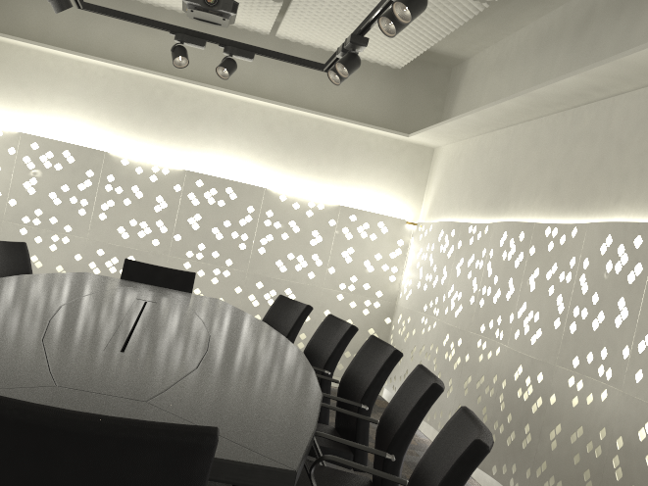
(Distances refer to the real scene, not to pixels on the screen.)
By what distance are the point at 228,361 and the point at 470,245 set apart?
307 centimetres

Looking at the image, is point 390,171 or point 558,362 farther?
point 390,171

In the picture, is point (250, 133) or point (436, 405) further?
point (250, 133)

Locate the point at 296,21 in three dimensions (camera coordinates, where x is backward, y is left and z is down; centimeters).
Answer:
(-587, 18, -148)

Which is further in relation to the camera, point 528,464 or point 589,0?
point 589,0

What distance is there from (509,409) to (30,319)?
2.50 metres

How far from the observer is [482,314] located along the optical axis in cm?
490

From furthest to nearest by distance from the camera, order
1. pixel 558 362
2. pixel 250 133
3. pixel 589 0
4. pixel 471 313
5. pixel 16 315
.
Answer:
pixel 250 133, pixel 471 313, pixel 589 0, pixel 558 362, pixel 16 315

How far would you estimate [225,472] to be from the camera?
1.46 meters

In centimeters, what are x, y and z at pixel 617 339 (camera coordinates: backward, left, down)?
(-338, -115, 38)

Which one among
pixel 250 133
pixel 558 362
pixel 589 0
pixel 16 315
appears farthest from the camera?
pixel 250 133

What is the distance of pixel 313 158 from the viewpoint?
679 cm

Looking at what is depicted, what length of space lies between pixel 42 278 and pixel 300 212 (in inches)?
119

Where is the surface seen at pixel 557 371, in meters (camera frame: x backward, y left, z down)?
(-3.82, -1.04, 0.57)

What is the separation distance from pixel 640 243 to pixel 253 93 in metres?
3.86

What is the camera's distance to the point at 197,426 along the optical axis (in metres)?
1.24

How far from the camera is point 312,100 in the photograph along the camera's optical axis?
678 centimetres

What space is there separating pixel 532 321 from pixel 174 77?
3.43m

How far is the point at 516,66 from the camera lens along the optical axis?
5.46m

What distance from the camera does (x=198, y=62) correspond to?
6637mm

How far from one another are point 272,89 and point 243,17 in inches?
30.7

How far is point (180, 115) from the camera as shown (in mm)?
6626

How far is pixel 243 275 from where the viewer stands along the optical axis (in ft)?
21.6
